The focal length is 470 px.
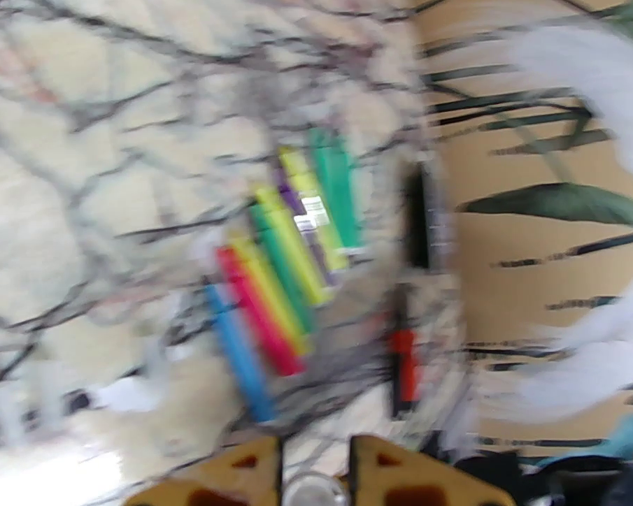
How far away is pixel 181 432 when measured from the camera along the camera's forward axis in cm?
27.4

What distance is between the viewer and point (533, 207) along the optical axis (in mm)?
716

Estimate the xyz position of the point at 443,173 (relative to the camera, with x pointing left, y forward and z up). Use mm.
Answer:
(-219, 783, 136)

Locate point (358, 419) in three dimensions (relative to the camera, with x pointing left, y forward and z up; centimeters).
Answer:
(-4.3, 45.9, -17.2)

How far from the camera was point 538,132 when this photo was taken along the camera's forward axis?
2.245 feet

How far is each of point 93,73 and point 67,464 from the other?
8.71 inches

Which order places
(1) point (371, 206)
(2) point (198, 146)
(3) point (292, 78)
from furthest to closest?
(1) point (371, 206)
(3) point (292, 78)
(2) point (198, 146)

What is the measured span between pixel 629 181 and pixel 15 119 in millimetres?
787

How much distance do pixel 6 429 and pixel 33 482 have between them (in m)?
0.03

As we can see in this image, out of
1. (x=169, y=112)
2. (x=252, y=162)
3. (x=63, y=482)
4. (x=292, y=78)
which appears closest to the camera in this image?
(x=63, y=482)

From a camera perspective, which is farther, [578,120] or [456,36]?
[456,36]

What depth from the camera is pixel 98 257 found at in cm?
23.6

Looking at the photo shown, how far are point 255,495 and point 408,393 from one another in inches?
19.19

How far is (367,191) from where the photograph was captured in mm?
508

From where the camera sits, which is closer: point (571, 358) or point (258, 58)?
point (258, 58)

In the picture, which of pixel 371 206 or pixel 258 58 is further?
pixel 371 206

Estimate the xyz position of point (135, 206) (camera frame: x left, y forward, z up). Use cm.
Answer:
(10.6, 25.9, 2.6)

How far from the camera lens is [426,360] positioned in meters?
0.62

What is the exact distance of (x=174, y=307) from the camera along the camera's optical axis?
0.920ft

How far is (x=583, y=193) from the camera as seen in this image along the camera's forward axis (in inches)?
26.17

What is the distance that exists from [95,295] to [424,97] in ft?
2.01

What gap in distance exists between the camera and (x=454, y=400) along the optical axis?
72.6 centimetres

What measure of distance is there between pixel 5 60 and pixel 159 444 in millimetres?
238
